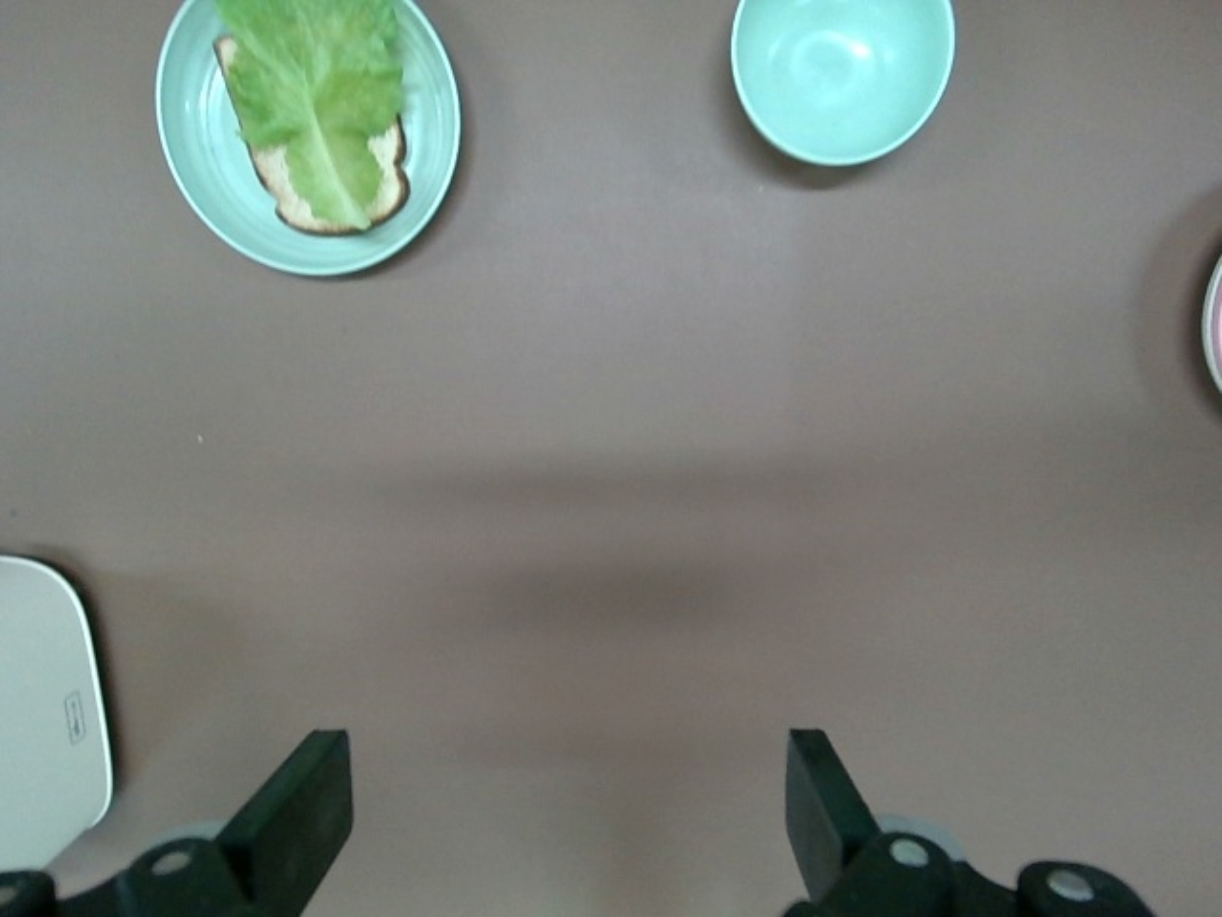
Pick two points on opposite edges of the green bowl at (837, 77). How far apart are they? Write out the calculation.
Physical size ≈ 12.6 cm
Edges: (736, 83), (946, 83)
Size in the image = 946 − 736 = 210 px
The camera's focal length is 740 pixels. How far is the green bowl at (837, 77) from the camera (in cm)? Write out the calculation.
Distance = focal length × physical size / size in the image = 740 × 12.6 / 210 = 44.4 cm
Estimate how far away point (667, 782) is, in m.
0.593
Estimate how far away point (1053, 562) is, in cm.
55.4
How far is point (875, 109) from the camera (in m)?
0.477
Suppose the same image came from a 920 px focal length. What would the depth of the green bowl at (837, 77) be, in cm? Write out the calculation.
Distance = focal length × physical size / size in the image = 920 × 12.6 / 210 = 55.2 cm
